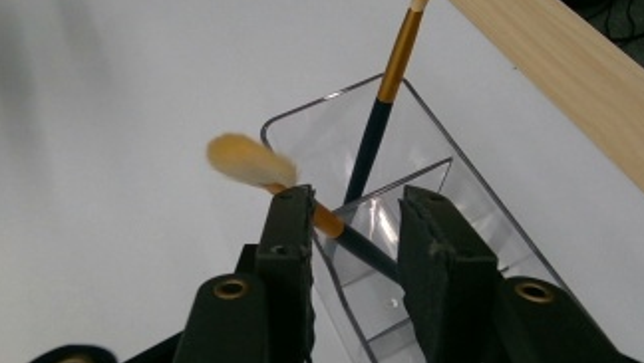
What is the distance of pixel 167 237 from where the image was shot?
25.2 centimetres

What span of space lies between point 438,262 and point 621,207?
0.766ft

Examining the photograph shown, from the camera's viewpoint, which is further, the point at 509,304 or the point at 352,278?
the point at 352,278

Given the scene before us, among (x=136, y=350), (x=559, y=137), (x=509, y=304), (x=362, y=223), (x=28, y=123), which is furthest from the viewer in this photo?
(x=28, y=123)

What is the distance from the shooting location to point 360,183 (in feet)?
0.630

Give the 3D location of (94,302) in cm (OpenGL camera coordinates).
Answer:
(-12.6, -6.7, -23.5)

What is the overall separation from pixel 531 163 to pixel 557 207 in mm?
31

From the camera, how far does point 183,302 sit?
23.2 cm

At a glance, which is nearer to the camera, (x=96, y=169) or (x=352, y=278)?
(x=352, y=278)

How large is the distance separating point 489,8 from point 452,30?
0.228ft

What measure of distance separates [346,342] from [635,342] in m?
0.144

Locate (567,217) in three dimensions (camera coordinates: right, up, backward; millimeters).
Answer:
(141, -21, -249)

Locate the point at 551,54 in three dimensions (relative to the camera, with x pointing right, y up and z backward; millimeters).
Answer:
(180, 100, -343)

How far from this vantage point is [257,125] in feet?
0.949

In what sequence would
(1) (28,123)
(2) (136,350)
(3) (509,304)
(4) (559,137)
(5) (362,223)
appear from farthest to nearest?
(1) (28,123), (4) (559,137), (2) (136,350), (5) (362,223), (3) (509,304)

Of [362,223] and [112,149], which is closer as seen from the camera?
[362,223]

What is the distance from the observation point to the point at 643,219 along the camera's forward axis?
0.248 metres

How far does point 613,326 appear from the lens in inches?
8.67

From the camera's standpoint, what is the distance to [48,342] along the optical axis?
0.225 metres

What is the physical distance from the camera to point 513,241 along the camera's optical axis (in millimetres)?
144

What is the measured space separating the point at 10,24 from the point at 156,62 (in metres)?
0.140

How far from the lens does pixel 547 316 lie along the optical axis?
63mm

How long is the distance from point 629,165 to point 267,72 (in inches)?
10.06
